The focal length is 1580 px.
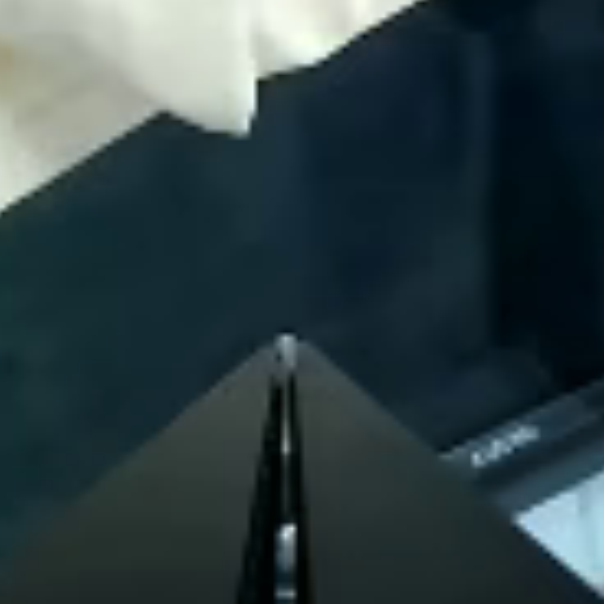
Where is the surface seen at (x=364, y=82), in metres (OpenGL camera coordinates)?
(0.020, 0.070, -0.502)

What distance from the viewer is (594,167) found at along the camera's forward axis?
556mm

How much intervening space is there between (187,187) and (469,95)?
4.37 inches

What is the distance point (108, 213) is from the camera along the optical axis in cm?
45.6

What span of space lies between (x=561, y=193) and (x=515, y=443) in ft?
0.286

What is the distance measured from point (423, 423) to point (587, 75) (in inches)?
5.39

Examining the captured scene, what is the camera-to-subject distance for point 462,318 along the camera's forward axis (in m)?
0.528

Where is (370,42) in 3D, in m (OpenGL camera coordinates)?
(0.022, 0.083, -0.501)

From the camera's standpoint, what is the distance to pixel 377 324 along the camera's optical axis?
1.672ft

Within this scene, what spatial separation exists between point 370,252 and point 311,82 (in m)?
0.058

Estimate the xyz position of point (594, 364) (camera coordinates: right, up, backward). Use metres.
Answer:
(0.103, -0.022, -0.561)

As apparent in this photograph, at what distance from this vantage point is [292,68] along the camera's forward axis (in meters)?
0.476

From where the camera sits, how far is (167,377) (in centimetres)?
46.9

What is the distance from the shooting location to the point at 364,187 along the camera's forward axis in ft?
1.654

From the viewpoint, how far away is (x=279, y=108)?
485 mm

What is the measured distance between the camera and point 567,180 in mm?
549

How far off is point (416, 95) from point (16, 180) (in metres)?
0.142
